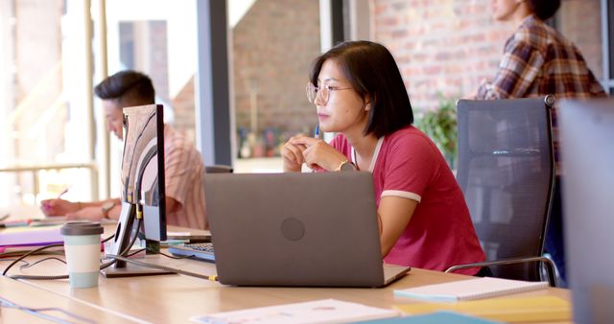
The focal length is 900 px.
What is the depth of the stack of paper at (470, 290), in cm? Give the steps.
Edges: (410, 298), (546, 282)
Actual size ≈ 25.2 cm
Apparent size = √((546 − 410)² + (298 − 282)²) = 137 px
Distance = focal length × actual size ÷ apparent size = 900 × 25.2 ÷ 137 = 165.5 cm
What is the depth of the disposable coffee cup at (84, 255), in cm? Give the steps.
Edges: (82, 221), (82, 288)
Actual size ≈ 13.8 cm
Apparent size = 288 − 221 = 67 px
Distance = focal length × actual size ÷ apparent size = 900 × 13.8 ÷ 67 = 185.4 cm
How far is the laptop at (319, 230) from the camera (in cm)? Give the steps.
Edges: (216, 272), (408, 268)
Actual size ≈ 37.1 cm
Apparent size = √((408 − 216)² + (272 − 268)²) = 192 px
Distance = focal length × actual size ÷ apparent size = 900 × 37.1 ÷ 192 = 173.9 cm
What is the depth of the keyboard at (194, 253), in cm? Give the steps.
Edges: (169, 252), (214, 252)
Actual size ≈ 11.3 cm
Apparent size = 214 − 169 = 45 px
Distance = focal length × actual size ÷ apparent size = 900 × 11.3 ÷ 45 = 226.0 cm
